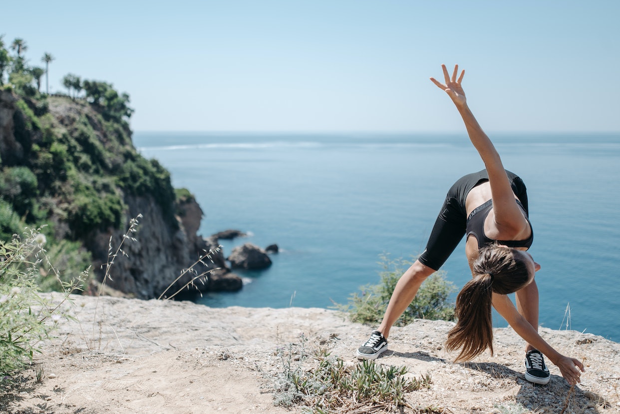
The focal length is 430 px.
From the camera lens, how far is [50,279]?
407 inches

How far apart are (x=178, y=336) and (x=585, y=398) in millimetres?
4016

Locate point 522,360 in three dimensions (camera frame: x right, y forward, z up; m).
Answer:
(1.90, 3.80, -1.38)

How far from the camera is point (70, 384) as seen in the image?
10.7 feet

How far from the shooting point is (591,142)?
45.0 m

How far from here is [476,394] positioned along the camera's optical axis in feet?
10.3

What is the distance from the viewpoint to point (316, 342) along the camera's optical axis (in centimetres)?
438

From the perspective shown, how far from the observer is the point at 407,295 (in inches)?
153

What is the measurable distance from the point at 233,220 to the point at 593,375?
60.8 meters

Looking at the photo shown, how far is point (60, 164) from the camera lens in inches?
1043

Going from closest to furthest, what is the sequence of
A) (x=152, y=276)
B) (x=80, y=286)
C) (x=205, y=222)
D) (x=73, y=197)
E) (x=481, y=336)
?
(x=481, y=336) → (x=80, y=286) → (x=73, y=197) → (x=152, y=276) → (x=205, y=222)

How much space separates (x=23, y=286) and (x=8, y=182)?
2286cm

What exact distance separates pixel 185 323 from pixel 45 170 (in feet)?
82.0

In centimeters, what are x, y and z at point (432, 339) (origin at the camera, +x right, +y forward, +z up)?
(124, 432, -135)

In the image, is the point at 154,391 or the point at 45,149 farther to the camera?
the point at 45,149

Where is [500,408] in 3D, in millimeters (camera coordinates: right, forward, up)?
(1311, 2926, -1389)

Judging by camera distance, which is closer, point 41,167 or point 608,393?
point 608,393

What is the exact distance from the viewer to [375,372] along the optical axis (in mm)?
3242

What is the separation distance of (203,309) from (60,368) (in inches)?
119

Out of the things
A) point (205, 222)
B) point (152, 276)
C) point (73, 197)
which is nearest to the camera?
point (73, 197)

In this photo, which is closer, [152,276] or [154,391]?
[154,391]

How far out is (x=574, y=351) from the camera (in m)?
4.18

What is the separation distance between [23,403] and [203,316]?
3234mm
